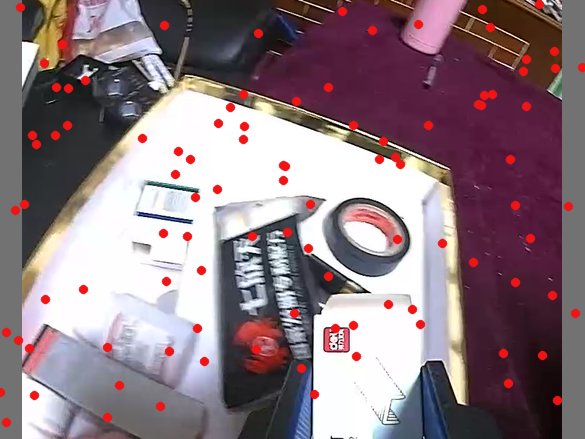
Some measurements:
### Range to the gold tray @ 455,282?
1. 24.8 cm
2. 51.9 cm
1

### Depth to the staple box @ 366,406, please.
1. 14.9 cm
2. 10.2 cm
2

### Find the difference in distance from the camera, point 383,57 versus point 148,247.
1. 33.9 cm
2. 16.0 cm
1

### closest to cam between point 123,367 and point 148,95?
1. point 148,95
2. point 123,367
2

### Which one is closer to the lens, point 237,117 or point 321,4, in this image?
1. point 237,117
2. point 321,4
1

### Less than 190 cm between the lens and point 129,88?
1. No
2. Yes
2

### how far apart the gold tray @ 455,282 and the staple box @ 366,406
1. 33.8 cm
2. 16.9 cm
2

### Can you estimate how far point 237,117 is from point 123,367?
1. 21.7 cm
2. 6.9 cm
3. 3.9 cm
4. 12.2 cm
1

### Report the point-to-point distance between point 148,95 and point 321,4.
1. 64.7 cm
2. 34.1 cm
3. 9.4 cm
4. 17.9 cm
1

